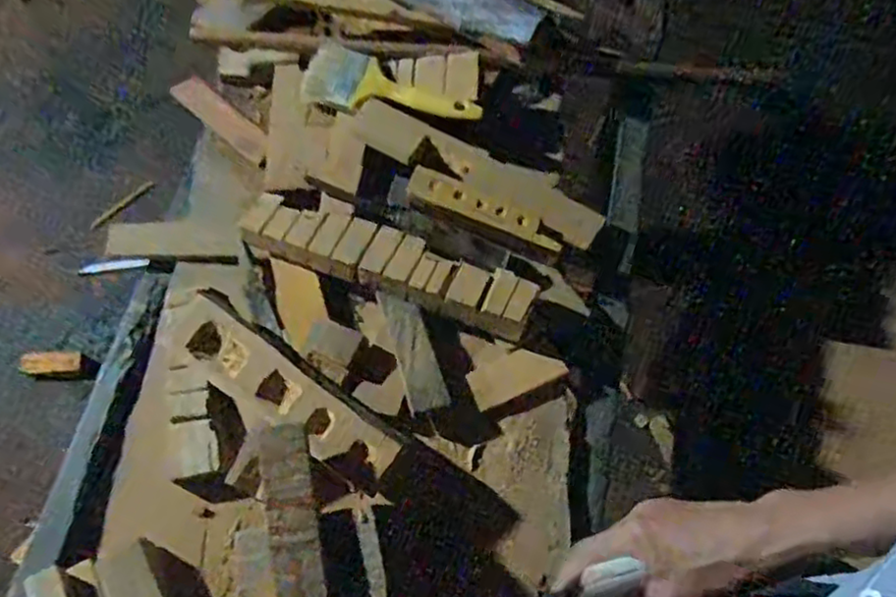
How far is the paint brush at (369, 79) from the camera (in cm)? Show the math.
Edges: (302, 75), (478, 87)
Actual size across the view ≈ 19.2 cm
Size in the image = √((478 - 302)² + (87 - 75)²) = 176 px
Focal length ≈ 670 px
Distance = focal length · actual size / size in the image = 670 · 19.2 / 176 = 73.1 cm
